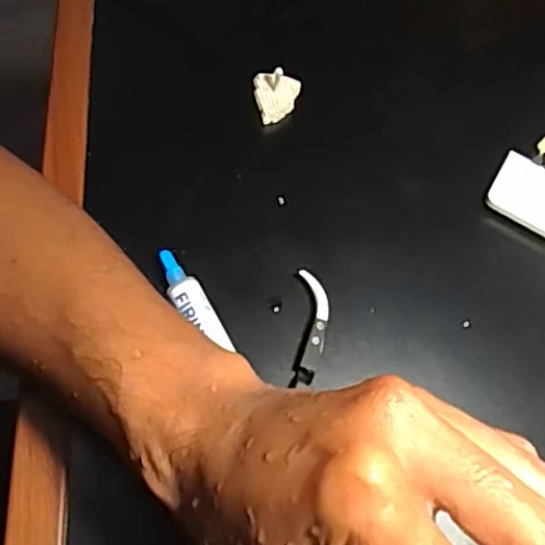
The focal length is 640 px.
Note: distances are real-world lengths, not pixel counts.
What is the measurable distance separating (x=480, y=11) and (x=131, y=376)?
0.404 m

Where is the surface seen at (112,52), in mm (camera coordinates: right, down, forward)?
(-126, -173, 484)

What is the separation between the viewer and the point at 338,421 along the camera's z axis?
19.7 centimetres

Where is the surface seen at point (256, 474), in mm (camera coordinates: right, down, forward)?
(-5, 58, 207)

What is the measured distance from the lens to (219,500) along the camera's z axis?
216 millimetres

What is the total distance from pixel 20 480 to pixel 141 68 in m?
0.318

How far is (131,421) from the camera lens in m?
0.245

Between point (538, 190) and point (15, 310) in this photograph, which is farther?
point (538, 190)

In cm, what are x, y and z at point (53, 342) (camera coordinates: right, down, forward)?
(-8.7, 2.6, 26.7)

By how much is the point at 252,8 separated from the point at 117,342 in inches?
12.08

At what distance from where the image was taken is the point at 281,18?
47.2 centimetres

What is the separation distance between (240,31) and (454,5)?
172 millimetres

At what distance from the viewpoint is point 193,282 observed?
33.6cm

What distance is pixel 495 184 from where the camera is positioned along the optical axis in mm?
385

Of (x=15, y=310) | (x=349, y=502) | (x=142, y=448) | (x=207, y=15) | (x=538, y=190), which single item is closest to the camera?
(x=349, y=502)

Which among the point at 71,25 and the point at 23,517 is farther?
the point at 71,25

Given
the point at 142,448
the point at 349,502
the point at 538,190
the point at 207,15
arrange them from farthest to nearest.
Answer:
the point at 207,15
the point at 538,190
the point at 142,448
the point at 349,502

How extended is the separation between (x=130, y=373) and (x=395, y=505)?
11.2 cm

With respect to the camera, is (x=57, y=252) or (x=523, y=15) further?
(x=523, y=15)

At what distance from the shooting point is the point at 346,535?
0.598 ft

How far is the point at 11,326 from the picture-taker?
0.276 meters

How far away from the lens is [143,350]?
0.836ft

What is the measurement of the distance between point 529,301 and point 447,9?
247mm
